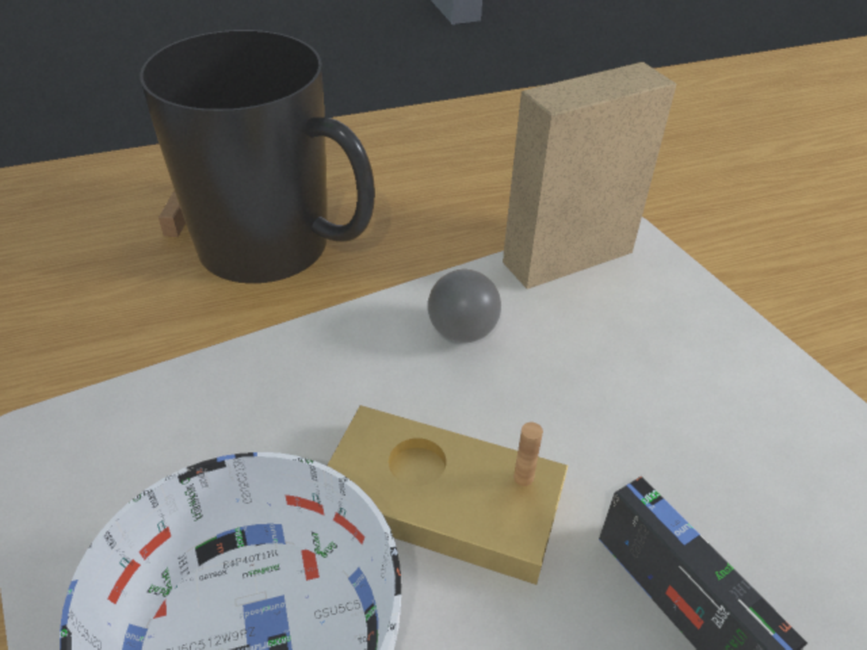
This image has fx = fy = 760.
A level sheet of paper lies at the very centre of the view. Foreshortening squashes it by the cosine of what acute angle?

46 degrees

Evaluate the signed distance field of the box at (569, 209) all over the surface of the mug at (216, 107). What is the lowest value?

0.077m

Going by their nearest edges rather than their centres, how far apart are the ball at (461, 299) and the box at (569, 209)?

0.033m

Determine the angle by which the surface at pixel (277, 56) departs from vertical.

1 degree

